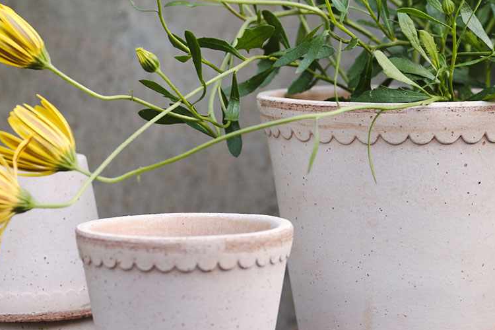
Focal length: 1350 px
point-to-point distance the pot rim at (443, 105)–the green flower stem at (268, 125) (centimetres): 10
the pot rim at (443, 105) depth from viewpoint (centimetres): 79
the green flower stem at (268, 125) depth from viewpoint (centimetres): 77
